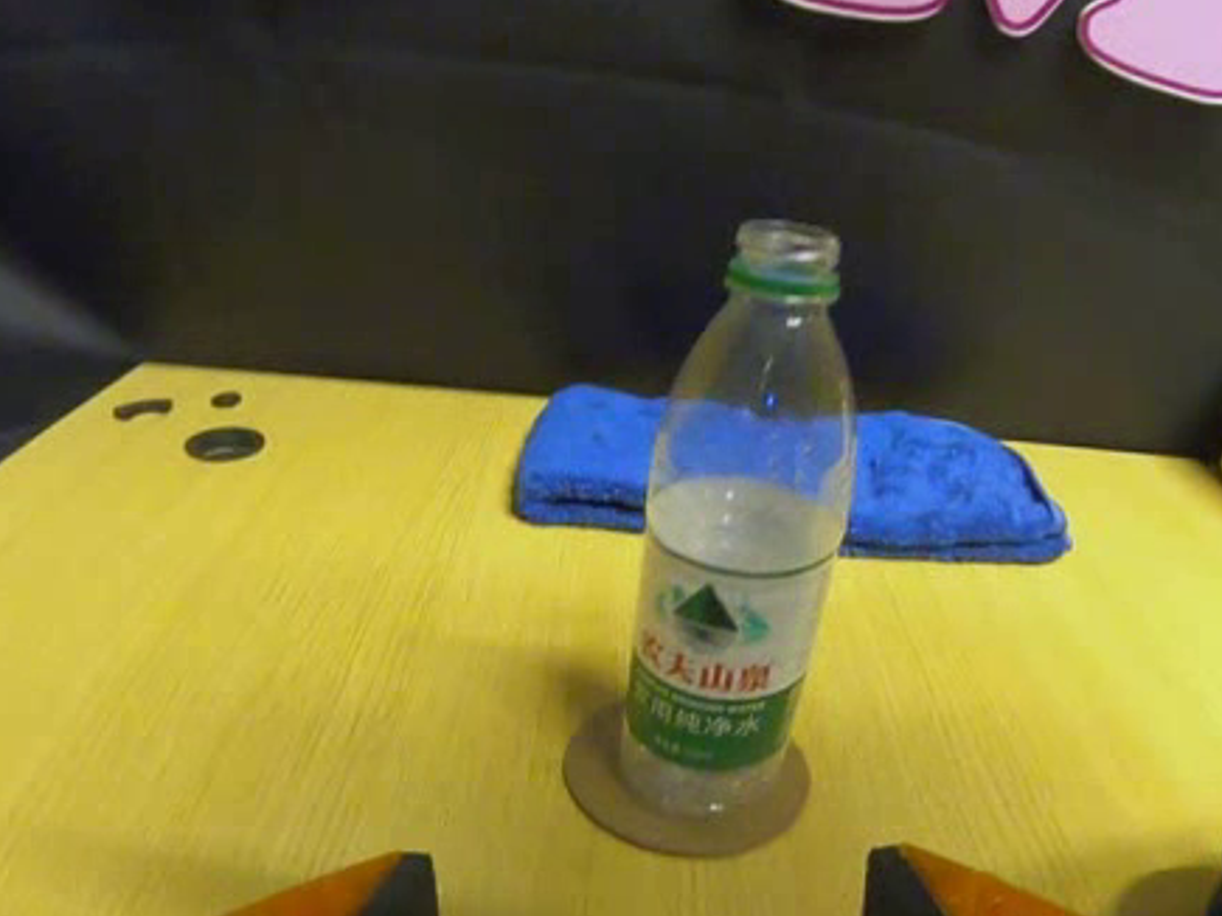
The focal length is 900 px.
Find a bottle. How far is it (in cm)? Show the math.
Location: (754, 462)
Edge pixels: (647, 504), (840, 537)
Size in the image = √((840 - 647)² + (537 - 504)²) = 196 px
Physical size ≈ 5.9 cm
Distance = focal length × physical size / size in the image = 900 × 5.9 / 196 = 27.1 cm
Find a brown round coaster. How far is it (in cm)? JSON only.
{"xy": [740, 827], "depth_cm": 31.6}
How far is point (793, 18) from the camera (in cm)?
47.4
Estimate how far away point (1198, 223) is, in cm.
55.1
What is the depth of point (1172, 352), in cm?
62.1
